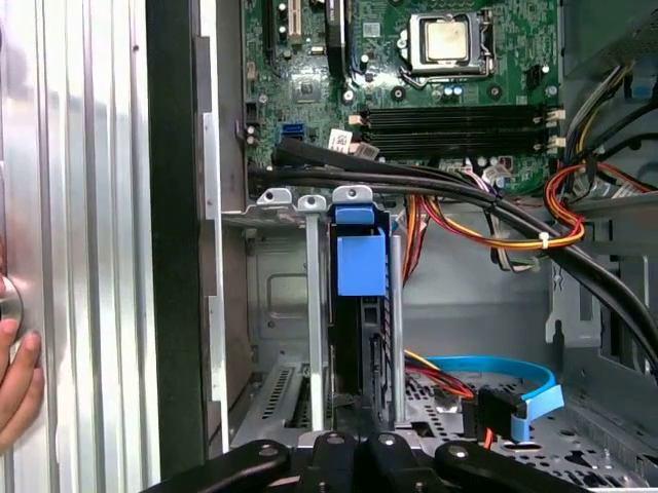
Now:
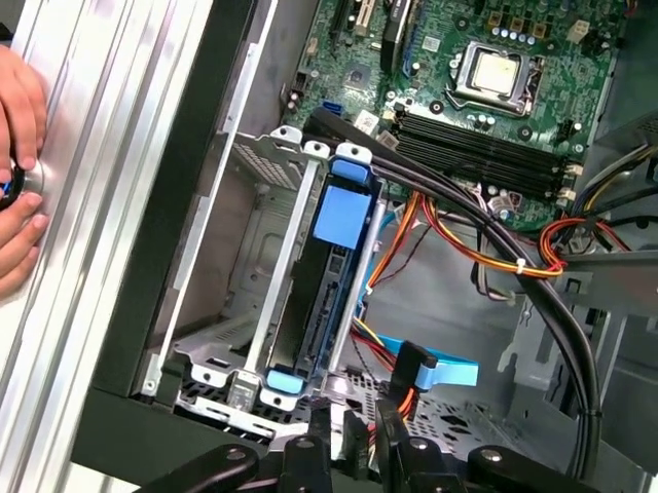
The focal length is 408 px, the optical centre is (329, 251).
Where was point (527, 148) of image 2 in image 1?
[502, 106]
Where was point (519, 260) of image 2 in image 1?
[542, 234]
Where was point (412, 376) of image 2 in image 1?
[506, 429]
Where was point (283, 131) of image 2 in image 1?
[269, 196]
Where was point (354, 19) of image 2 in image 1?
[285, 29]
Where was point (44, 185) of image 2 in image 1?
[23, 300]
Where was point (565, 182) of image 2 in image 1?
[552, 130]
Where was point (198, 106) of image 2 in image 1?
[173, 202]
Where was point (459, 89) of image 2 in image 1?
[415, 68]
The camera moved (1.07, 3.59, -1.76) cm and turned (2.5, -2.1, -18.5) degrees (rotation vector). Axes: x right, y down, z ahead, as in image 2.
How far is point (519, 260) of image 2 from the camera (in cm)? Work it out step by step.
Same point in image 1: (542, 234)
Lens distortion: small
Without the rotation = (542, 234) rotated by (-2.5, 2.1, 18.5) degrees = (553, 324)
Disparity in y = 324 - 260 = 64 px
Pixels from centre = 324 - 251 = 73 px
Depth = (focal length * move down - pixels from centre * move ahead) / disparity = (408 * 3.59 - 73 * (-1.76)) / 64 = (1464.72 - (-128.48)) / 64 = 1593.2 / 64 = 24.9 cm
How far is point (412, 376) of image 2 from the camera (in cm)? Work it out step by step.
Same point in image 1: (506, 429)
Lens distortion: small
Without the rotation = (506, 429) rotated by (-2.5, 2.1, 18.5) degrees = (457, 505)
Disparity in y = 505 - 376 = 129 px
Pixels from centre = 505 - 251 = 254 px
Depth = (focal length * move down - pixels from centre * move ahead) / disparity = (408 * 3.59 - 254 * (-1.76)) / 129 = (1464.72 - (-447.04)) / 129 = 1911.76 / 129 = 14.8 cm
